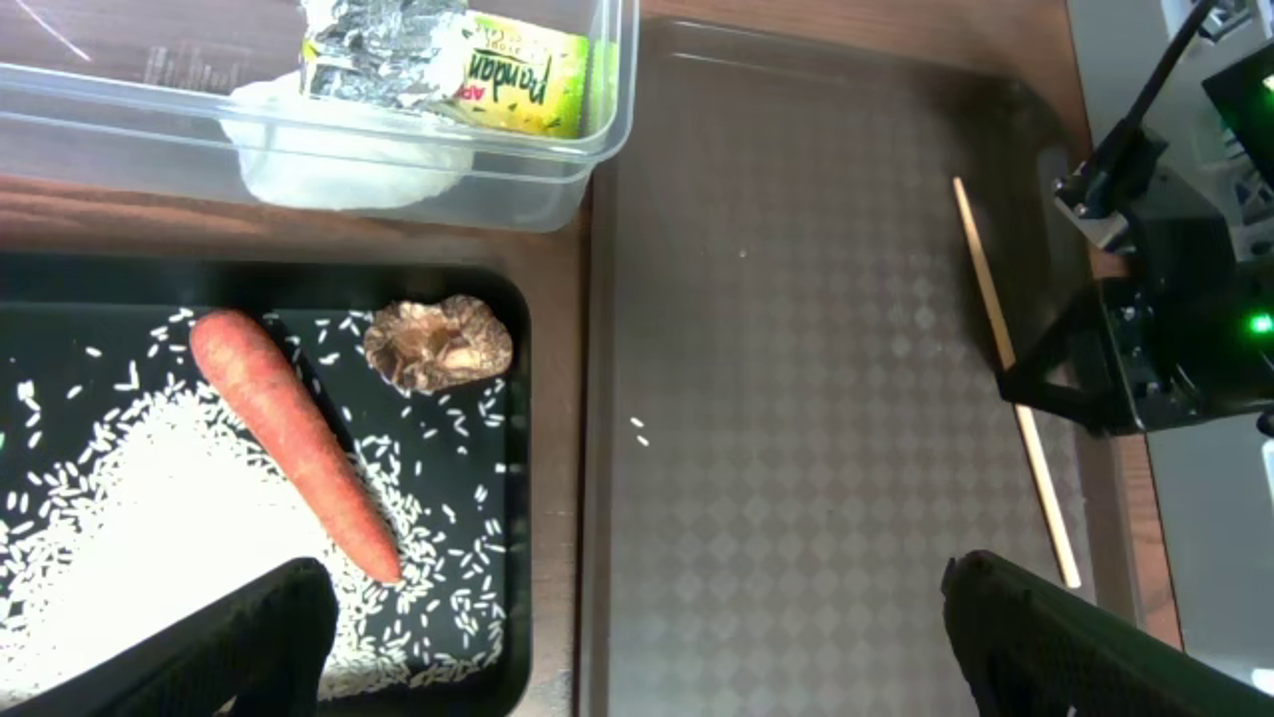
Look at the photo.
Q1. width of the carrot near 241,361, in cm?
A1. 2.3 centimetres

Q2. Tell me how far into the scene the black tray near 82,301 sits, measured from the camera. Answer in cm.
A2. 27.7 centimetres

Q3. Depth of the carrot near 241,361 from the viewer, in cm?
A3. 26.2 centimetres

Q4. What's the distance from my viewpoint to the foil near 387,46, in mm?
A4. 272 millimetres

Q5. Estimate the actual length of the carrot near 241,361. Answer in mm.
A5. 129 millimetres

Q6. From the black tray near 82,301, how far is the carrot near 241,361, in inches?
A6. 3.3 inches

